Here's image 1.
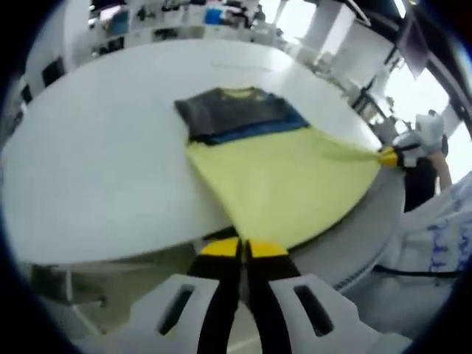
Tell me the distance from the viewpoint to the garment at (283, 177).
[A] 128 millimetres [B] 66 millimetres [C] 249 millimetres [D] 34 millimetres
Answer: [C] 249 millimetres
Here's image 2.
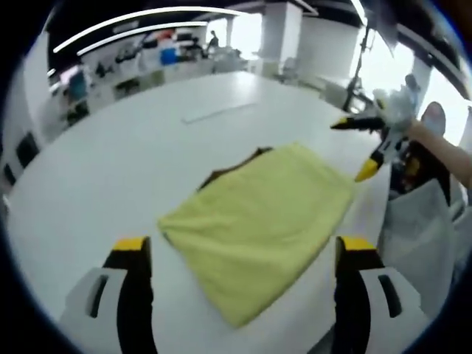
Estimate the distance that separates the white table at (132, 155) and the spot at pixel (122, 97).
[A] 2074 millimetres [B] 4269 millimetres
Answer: [B] 4269 millimetres
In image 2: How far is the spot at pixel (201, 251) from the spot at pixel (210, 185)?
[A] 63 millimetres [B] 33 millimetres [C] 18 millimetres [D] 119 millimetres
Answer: [D] 119 millimetres
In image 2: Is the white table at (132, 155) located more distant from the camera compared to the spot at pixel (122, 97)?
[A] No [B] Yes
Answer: [A] No
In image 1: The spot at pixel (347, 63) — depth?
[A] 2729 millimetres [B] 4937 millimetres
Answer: [A] 2729 millimetres
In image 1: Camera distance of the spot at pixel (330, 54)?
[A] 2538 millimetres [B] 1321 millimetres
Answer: [A] 2538 millimetres
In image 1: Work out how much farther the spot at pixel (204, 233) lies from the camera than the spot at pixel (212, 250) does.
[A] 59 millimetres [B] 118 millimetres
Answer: [B] 118 millimetres
